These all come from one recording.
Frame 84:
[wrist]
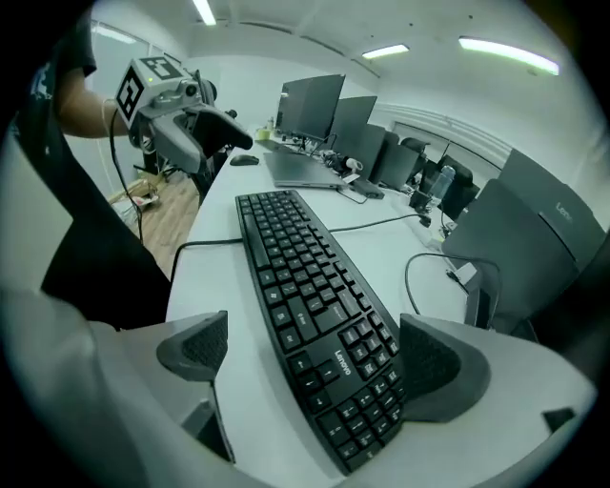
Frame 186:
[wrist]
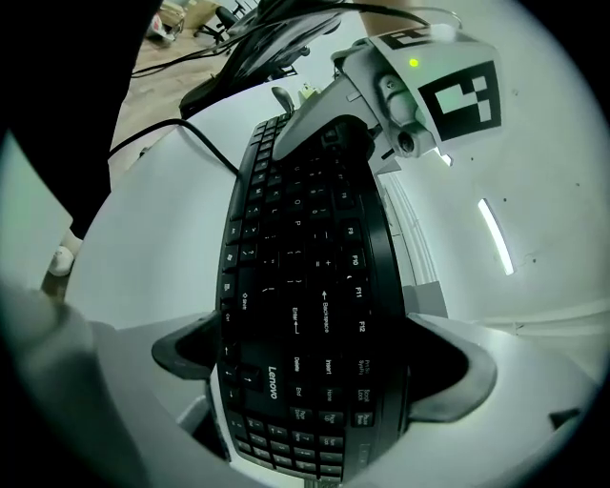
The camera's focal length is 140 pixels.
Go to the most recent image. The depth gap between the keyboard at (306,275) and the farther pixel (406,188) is 305.8 centimeters.
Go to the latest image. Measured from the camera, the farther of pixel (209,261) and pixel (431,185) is pixel (431,185).
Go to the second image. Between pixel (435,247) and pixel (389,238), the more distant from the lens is pixel (435,247).
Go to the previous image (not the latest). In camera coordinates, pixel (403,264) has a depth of 26.8 centimeters.
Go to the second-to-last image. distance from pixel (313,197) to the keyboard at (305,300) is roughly 29.8 centimeters
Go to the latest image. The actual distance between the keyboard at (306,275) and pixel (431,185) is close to 419.2 centimeters.
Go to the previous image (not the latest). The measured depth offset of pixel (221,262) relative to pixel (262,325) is 4.4 centimeters.
